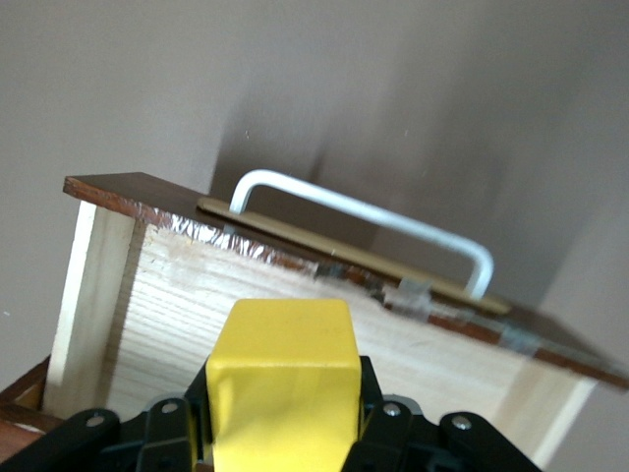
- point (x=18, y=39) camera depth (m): 0.362
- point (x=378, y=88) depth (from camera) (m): 0.349
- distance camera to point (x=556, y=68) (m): 0.332
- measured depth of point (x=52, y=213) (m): 0.407
